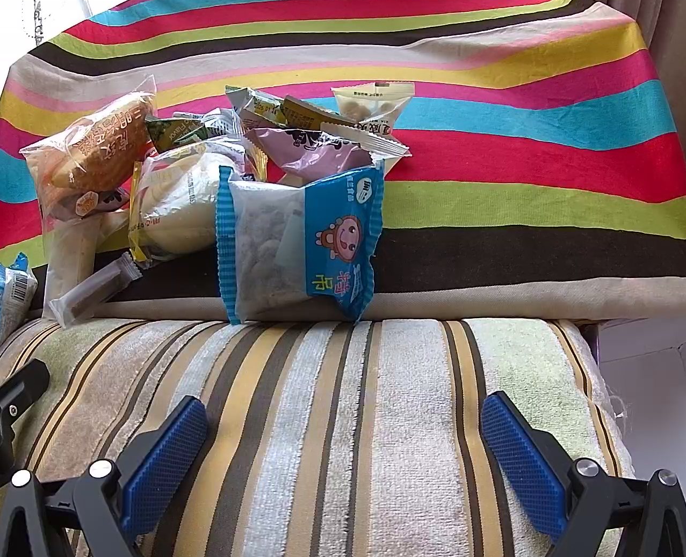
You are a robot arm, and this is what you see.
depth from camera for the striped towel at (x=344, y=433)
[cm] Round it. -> 10cm.
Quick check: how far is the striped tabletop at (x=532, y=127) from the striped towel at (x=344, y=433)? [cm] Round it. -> 33cm.
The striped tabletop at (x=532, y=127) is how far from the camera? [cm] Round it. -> 27cm.
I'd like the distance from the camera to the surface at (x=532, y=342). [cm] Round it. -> 14cm.
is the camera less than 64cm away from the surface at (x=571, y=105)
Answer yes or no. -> Yes.
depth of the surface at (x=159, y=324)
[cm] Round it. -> 16cm.
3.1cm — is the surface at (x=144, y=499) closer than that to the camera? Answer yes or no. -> No.
